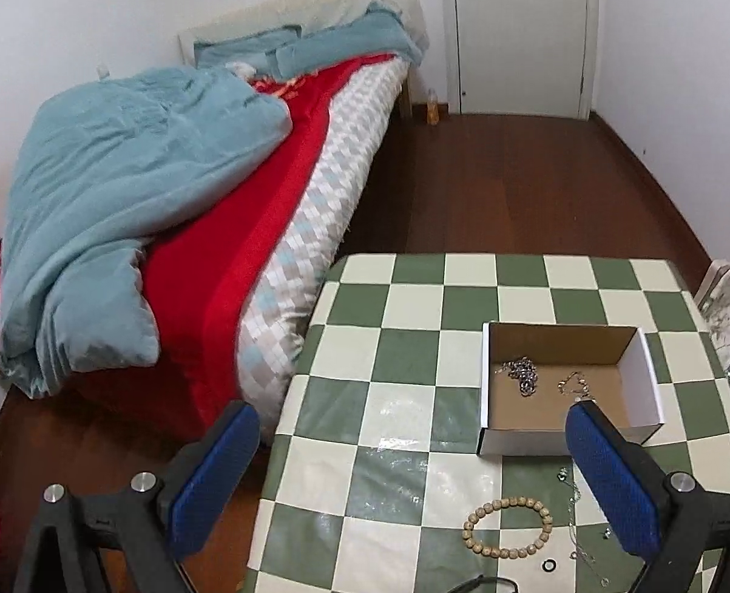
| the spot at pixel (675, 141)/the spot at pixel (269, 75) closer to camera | The spot at pixel (675, 141). |
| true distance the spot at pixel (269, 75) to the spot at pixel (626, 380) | 195cm. |
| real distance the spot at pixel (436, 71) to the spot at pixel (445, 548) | 225cm. |
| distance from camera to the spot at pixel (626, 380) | 33cm. |
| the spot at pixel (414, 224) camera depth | 132cm. |
